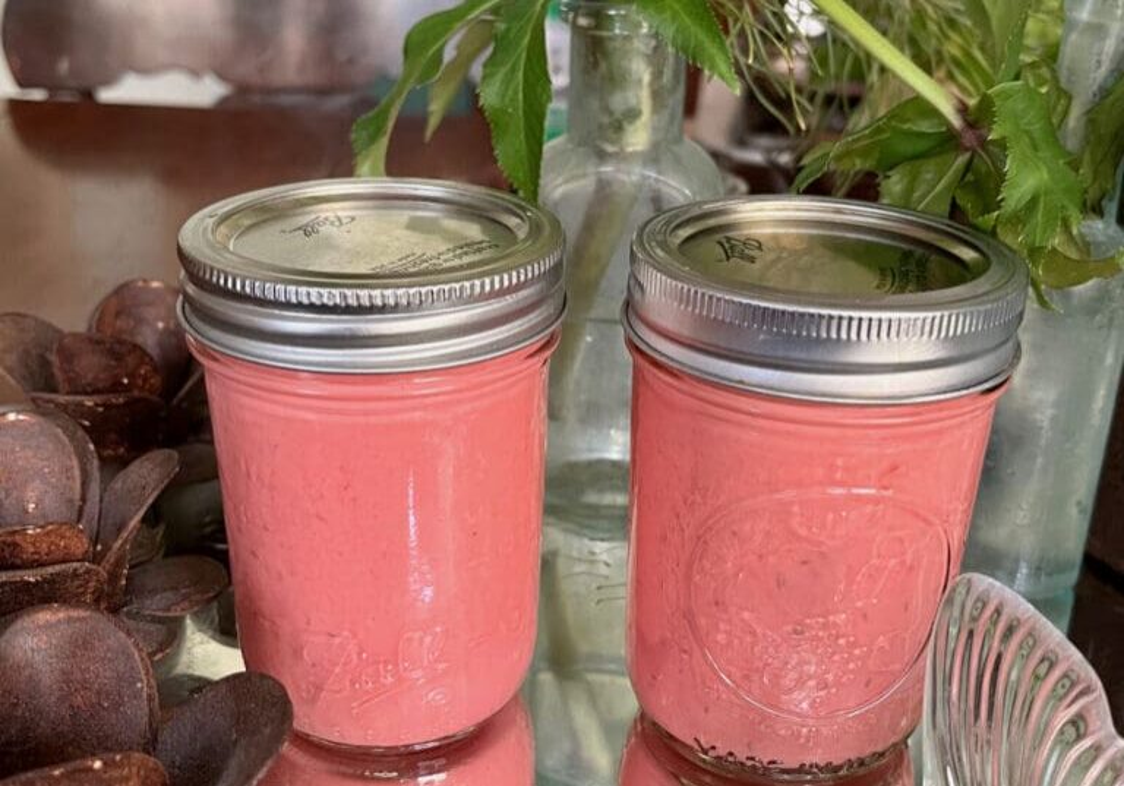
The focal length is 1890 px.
Grasp planning: width of the glass mason jar at (805, 466)?
=> ~6.5 cm.
What length does the silver metal jar lid at (826, 299) have?
=> ~7.2 cm.
Can you estimate how long the glass mason jar at (805, 466) is?
=> ~10.9 cm.
Could you tell me how far apart the glass mason jar at (805, 466) and the silver metal jar lid at (826, 299) really are?
=> ~3.2 cm.
